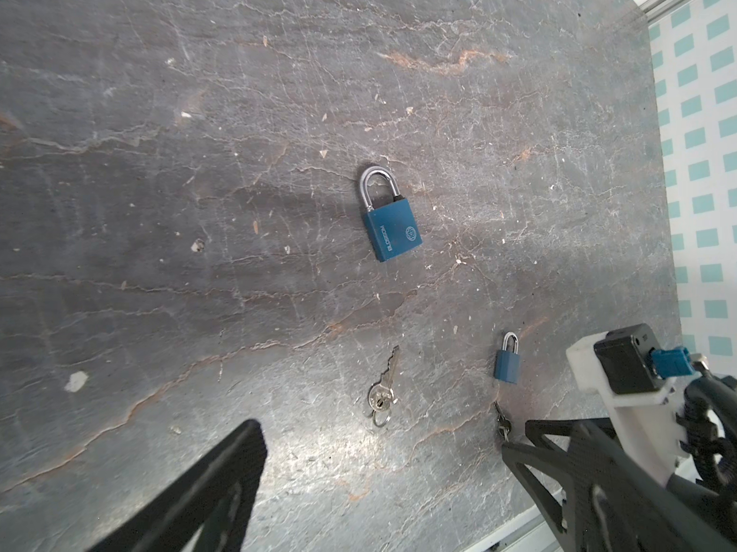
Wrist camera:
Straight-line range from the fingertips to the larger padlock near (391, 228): 15 cm.
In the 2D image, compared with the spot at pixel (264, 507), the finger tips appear higher.
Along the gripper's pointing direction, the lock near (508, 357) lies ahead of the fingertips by 16 cm.
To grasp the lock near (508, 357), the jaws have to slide right.
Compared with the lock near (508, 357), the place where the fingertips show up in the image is lower.
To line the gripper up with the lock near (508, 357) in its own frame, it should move 9 cm right and 12 cm down.
